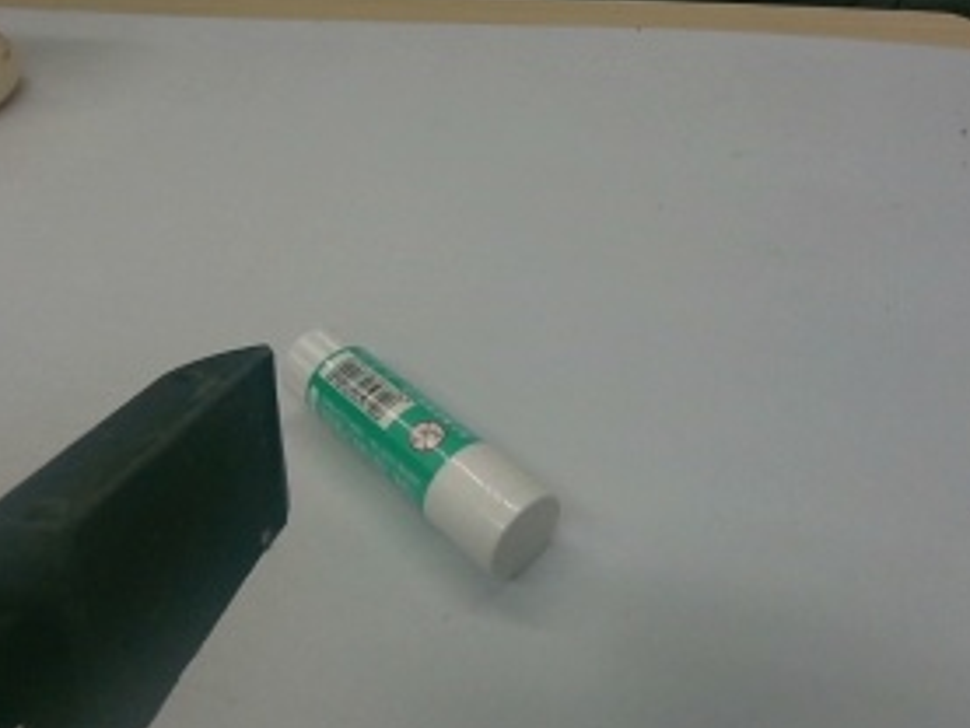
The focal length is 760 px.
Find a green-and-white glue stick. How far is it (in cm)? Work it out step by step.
Location: (485, 502)
Edges: (391, 478), (445, 413)
Apparent span = √((445 - 391)² + (478 - 413)²) = 85 px
Actual span ≈ 2.2 cm
Distance = focal length × actual span / apparent span = 760 × 2.2 / 85 = 19.7 cm
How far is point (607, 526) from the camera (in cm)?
20.9
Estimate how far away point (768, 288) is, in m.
0.27
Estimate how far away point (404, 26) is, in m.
0.45
